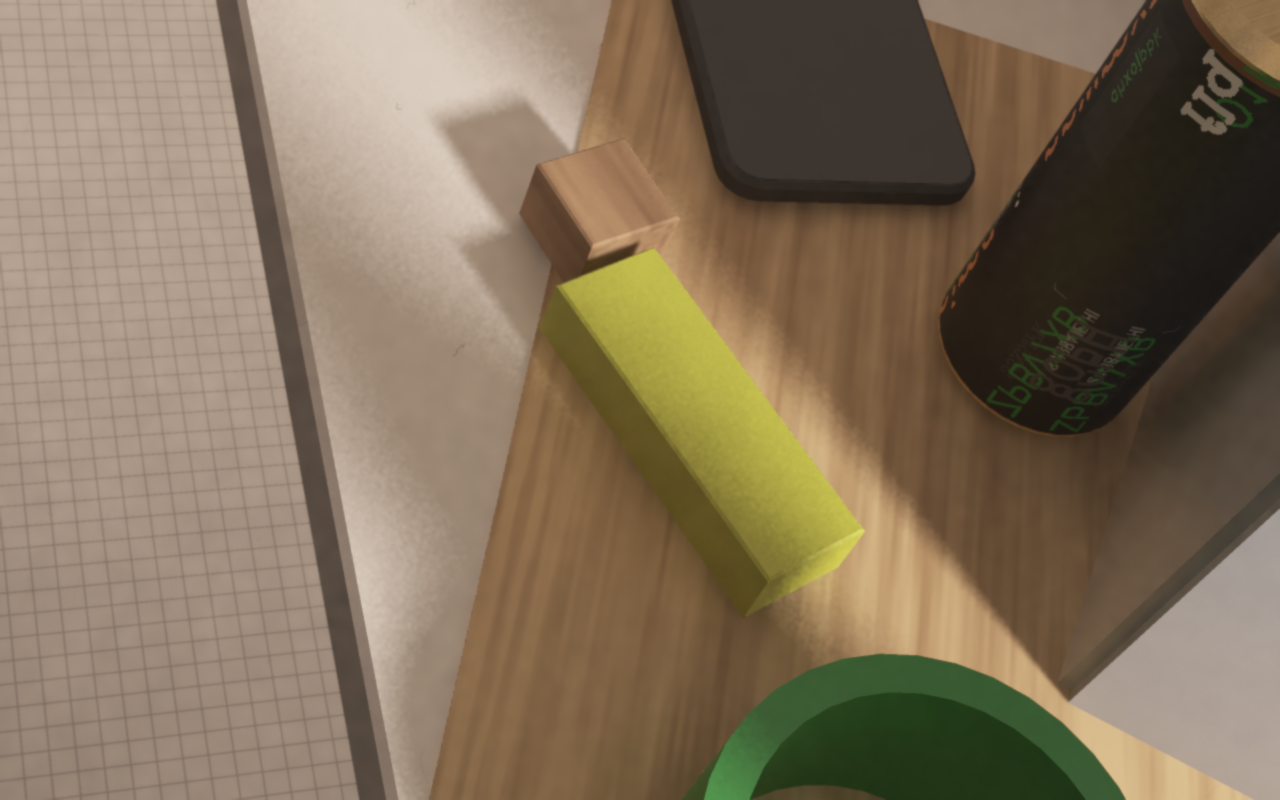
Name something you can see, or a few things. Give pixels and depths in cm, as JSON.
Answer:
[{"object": "block", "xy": [699, 430], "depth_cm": 43.2}]

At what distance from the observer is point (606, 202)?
458 millimetres

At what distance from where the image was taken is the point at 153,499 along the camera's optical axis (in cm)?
111.2

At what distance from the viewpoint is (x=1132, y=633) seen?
420 mm

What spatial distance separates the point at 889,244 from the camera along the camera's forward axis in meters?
0.504

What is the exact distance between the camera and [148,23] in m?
1.301

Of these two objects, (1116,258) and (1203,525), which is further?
(1116,258)

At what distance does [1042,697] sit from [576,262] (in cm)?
14.7

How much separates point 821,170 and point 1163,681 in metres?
0.158

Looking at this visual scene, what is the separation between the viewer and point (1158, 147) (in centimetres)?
40.1

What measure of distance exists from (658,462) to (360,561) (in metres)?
0.070

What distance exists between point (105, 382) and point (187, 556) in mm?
124

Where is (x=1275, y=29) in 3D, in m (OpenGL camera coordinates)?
(0.124, 0.072, -0.377)

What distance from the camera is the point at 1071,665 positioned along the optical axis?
44.0 centimetres

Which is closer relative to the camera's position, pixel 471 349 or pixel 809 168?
pixel 471 349

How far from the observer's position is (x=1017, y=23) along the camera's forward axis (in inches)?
22.29

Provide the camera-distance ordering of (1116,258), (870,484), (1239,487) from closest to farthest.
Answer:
(1239,487) < (1116,258) < (870,484)

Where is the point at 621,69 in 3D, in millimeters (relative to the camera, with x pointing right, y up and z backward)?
(-5, 87, -512)
